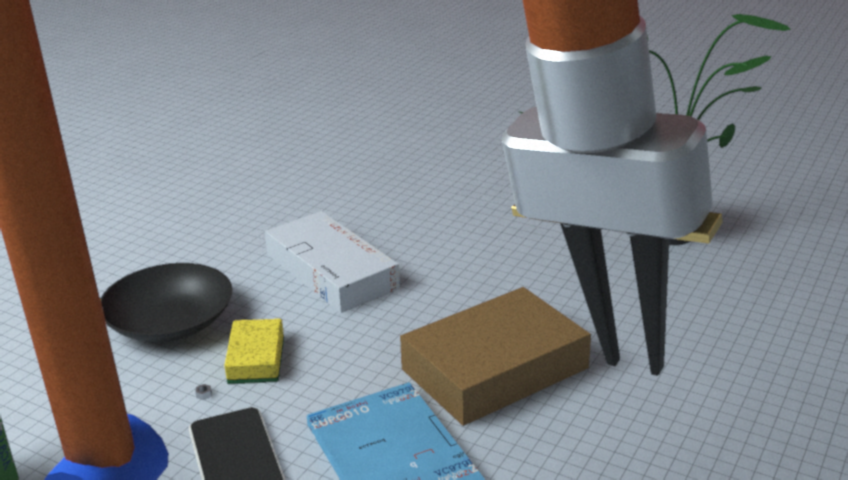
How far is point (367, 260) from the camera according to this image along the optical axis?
128.5cm

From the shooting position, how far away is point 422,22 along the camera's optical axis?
7.292ft

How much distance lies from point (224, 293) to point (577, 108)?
867 millimetres

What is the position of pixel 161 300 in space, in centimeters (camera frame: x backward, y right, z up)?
(-127.6, -32.7, -7.5)

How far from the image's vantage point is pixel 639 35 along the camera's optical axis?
0.443m

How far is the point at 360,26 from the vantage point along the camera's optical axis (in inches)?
87.00

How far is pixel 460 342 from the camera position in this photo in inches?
43.66

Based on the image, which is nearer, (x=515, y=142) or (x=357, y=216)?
(x=515, y=142)

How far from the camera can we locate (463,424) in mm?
1060

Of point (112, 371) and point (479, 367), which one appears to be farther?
point (479, 367)

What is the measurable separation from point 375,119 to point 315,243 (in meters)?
0.493

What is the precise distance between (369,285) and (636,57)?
841 millimetres

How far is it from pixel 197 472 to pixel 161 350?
0.729 ft

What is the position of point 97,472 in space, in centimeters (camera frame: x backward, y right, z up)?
(-73.2, -23.3, -16.6)

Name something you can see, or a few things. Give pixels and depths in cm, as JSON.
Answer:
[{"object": "bowl", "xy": [166, 301], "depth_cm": 127.6}, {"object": "box", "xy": [494, 354], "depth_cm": 108.9}]

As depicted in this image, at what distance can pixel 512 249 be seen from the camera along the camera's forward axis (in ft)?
4.503

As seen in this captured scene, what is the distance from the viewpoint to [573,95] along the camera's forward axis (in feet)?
1.471

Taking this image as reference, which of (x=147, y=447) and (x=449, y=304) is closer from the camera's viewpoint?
(x=147, y=447)
